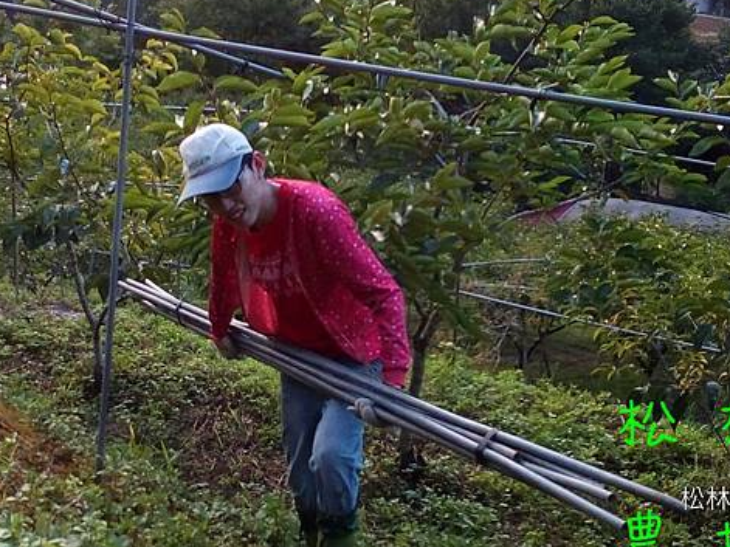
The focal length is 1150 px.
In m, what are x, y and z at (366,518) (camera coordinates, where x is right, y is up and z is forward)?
(0.00, -0.74, 3.47)

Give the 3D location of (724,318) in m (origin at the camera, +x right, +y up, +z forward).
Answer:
(1.03, -0.13, 3.31)

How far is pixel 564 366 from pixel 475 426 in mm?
7425

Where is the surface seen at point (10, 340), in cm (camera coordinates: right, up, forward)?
(-161, -30, 515)

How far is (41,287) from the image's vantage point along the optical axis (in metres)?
6.46

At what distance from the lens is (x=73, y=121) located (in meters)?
4.43

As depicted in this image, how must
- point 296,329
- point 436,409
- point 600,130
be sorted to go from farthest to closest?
point 600,130 → point 296,329 → point 436,409

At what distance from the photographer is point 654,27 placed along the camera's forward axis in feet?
50.2

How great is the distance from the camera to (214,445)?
4040mm

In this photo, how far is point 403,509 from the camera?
11.6 ft

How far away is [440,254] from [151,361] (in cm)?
204

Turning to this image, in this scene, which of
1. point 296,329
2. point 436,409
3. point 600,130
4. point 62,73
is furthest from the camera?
point 62,73

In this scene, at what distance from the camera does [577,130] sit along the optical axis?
3.32m

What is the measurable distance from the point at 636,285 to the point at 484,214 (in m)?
0.53

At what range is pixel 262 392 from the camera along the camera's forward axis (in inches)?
176

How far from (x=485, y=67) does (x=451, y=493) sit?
1.40 m

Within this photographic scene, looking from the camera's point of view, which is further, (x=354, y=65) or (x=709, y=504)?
(x=709, y=504)

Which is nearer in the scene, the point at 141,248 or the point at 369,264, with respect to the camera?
the point at 369,264

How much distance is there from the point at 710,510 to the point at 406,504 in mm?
991

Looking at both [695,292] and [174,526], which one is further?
[695,292]

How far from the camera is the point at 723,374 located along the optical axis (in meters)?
3.44

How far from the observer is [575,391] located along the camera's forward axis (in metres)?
5.46

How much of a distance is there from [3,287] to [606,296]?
13.1 feet
